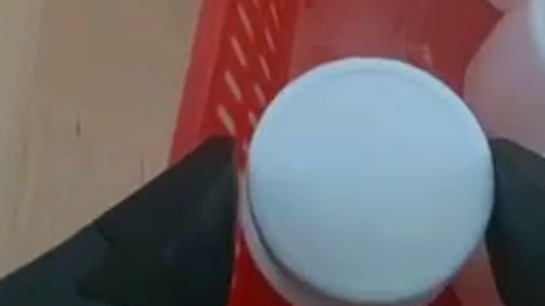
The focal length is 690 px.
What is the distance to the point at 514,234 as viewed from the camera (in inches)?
3.67

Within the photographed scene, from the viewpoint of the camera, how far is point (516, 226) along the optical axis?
0.303ft

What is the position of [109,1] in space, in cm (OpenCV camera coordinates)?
(-4.2, -3.9, 17.7)

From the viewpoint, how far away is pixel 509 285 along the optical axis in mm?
96

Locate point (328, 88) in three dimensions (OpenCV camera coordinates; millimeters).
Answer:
(8, -10, 100)

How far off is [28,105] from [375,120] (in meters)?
0.101

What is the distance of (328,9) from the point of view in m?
0.178

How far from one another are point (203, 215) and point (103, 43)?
9.8cm

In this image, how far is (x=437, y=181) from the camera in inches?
3.80

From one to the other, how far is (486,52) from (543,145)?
0.025 m

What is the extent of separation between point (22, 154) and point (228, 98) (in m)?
0.064

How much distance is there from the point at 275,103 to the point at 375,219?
2.2 centimetres

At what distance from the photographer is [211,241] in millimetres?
94

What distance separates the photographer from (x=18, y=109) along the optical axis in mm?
167

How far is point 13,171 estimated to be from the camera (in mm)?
162

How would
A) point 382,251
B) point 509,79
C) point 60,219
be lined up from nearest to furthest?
point 382,251
point 509,79
point 60,219

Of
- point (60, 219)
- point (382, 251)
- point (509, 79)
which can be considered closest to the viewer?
point (382, 251)

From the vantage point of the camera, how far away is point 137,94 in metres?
0.169

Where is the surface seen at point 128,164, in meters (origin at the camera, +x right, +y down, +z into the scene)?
(-0.033, 0.002, 0.164)

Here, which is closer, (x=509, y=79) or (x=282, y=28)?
(x=509, y=79)

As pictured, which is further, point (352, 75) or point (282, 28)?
point (282, 28)

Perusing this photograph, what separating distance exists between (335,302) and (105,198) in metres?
0.080
